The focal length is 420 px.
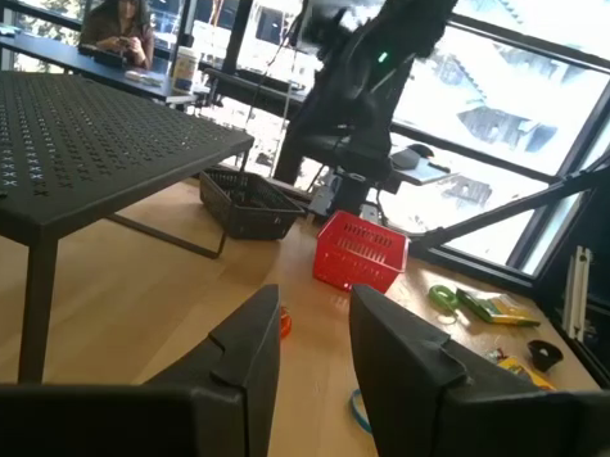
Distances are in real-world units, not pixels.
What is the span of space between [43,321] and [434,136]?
2.316 m

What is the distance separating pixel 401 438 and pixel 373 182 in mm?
657

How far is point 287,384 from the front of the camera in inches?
13.71

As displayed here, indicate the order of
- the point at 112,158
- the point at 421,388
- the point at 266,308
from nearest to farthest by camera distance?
the point at 421,388 → the point at 266,308 → the point at 112,158

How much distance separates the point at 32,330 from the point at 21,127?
0.475 ft

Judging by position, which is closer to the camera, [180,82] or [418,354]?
[418,354]

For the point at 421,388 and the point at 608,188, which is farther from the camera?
the point at 608,188

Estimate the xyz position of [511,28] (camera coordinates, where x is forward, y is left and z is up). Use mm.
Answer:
(2102, -1005, 976)

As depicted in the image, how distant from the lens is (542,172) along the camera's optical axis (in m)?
2.214

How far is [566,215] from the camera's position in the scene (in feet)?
2.386

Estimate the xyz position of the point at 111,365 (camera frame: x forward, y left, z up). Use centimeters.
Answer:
(30.3, 14.7, -10.4)

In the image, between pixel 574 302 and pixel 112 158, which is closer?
pixel 112 158

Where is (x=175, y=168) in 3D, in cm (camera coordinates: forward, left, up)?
(26.9, 8.6, 3.9)

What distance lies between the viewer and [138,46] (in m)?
2.231

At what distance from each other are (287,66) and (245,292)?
1012 mm

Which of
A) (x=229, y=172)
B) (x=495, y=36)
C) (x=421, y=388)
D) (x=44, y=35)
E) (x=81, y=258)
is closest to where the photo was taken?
(x=421, y=388)

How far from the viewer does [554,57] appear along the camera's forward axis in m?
2.106

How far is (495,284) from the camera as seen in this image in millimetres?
743

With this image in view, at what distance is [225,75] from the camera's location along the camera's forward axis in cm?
134.1

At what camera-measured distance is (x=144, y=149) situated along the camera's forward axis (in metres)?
0.286

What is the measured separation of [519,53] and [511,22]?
15.1cm

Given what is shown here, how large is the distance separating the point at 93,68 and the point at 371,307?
94.16 inches

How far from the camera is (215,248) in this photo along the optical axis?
1.743 feet
